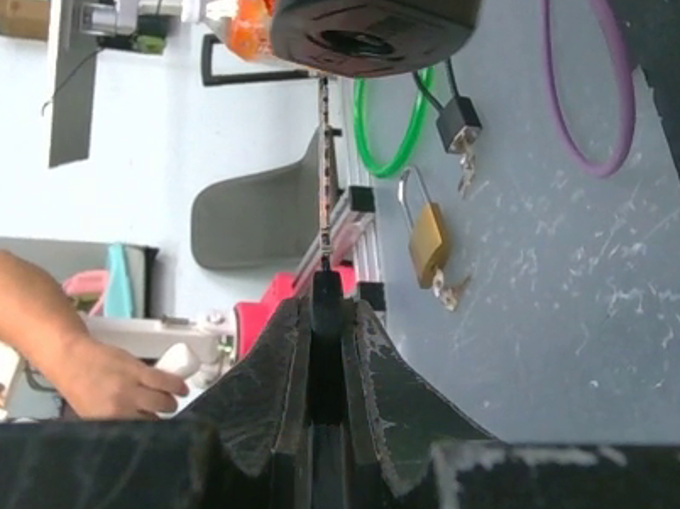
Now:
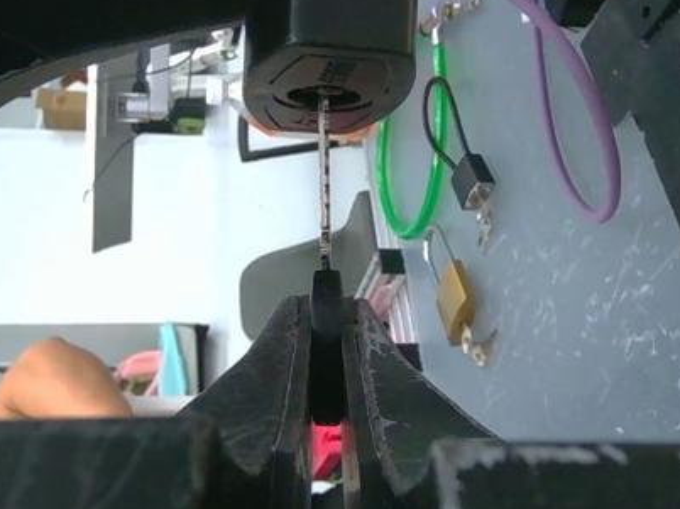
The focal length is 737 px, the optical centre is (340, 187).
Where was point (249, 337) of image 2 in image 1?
[198, 263]
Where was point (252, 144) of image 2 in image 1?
[216, 69]
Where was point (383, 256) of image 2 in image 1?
[353, 193]
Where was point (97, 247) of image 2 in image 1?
[53, 163]
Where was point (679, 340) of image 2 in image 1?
[668, 300]
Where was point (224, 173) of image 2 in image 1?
[183, 96]
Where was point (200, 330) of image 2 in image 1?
[149, 253]
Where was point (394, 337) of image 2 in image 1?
[358, 274]
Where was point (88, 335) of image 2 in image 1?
[36, 250]
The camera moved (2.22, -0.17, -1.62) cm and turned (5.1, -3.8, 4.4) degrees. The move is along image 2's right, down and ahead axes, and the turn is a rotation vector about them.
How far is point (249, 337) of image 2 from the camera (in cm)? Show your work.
In image 1: (198, 263)
Lens distortion: small
Corrected for the turn = (198, 263) rotated by (-5.1, 3.8, -4.4) degrees = (255, 338)
Disparity in x = 255 - 249 = 6 px, too small to triangulate
Depth by eye ≈ 261.2 cm
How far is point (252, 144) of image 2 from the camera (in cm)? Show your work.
In image 1: (216, 69)
Lens distortion: small
Corrected for the turn = (216, 69) rotated by (-5.1, 3.8, -4.4) degrees = (261, 144)
Disparity in x = 261 - 252 = 9 px, too small to triangulate
Depth by eye ≈ 217.8 cm
